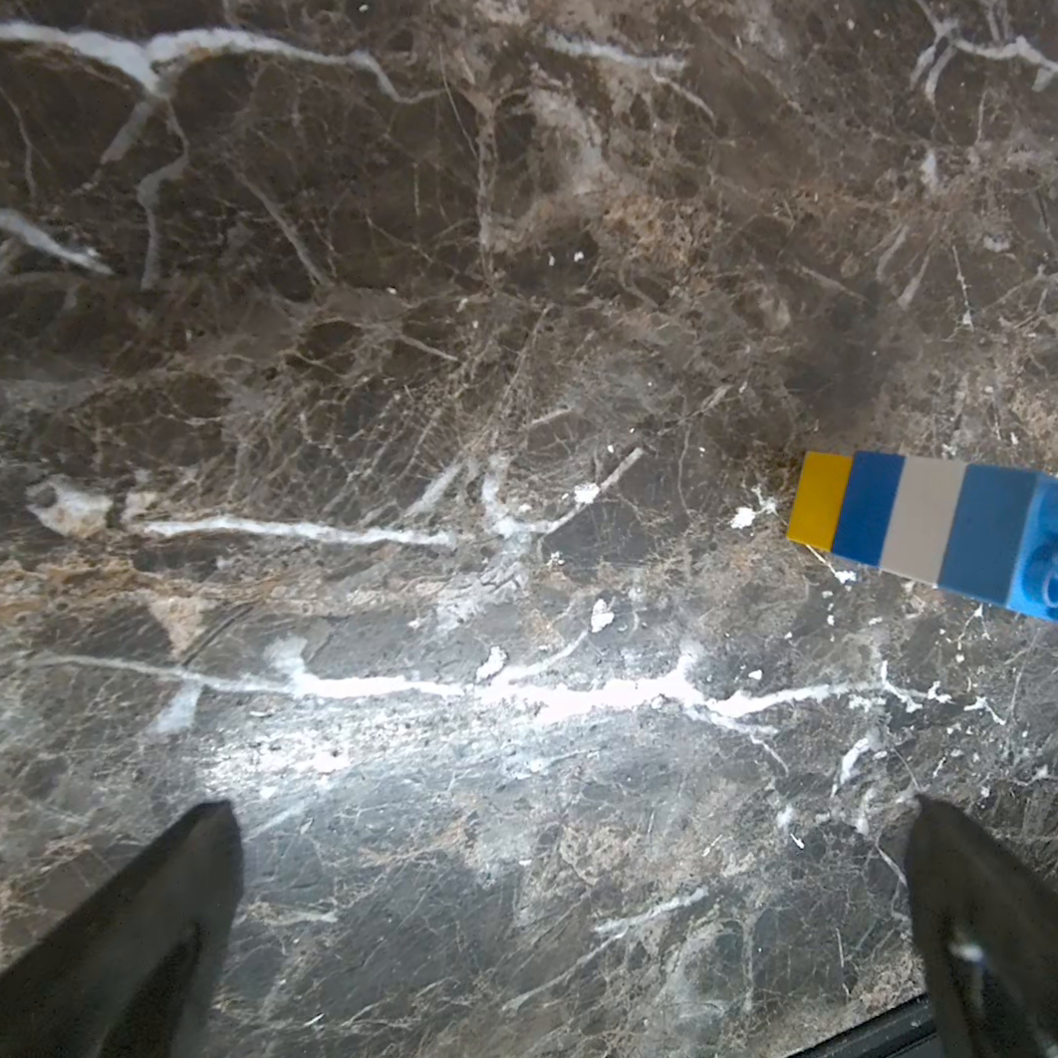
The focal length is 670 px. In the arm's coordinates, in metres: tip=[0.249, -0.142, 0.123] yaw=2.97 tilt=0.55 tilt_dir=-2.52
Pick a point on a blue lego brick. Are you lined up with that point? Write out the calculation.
Blue lego brick: pixel (875, 470)
Spot straight below the gripper: (421, 614)
Error right in the image: about 0.128 m
Error up in the image: about 0.038 m
Image right, in the arm's axes = (cos(yaw), sin(yaw)) = (cos(2.97), sin(2.97)) = (-0.985, 0.171)
Image up, in the arm's axes = (-sin(yaw), cos(yaw)) = (-0.171, -0.985)
Move = error right * image right + error up * image up = 0.128 * (-0.985, 0.171) + 0.038 * (-0.171, -0.985) = (-0.133, -0.016) m
Goal = tip + move = (0.249, -0.142) + (-0.133, -0.016) = (0.116, -0.158) m
Length of the move = sqrt((-0.133)^2 + (-0.016)^2) = 0.134 m
Lined up (within 0.02 m)? 0.134 >= 0.02, so no
